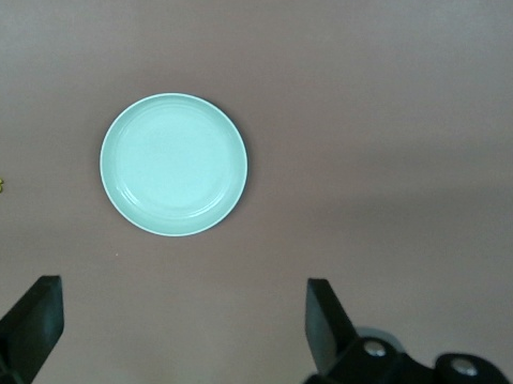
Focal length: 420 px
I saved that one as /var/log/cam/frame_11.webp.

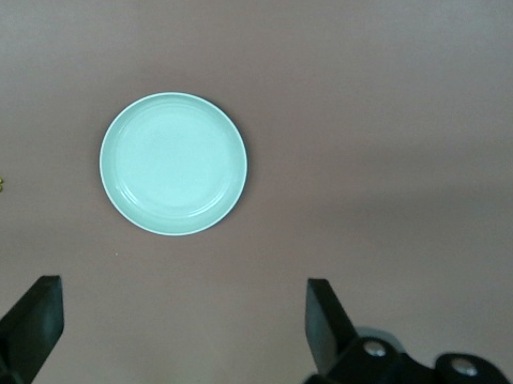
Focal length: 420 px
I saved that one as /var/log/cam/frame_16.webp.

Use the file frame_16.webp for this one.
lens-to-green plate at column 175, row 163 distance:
0.578 metres
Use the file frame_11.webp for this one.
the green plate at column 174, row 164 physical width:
0.200 metres
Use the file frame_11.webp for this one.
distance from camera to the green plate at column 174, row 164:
0.578 metres
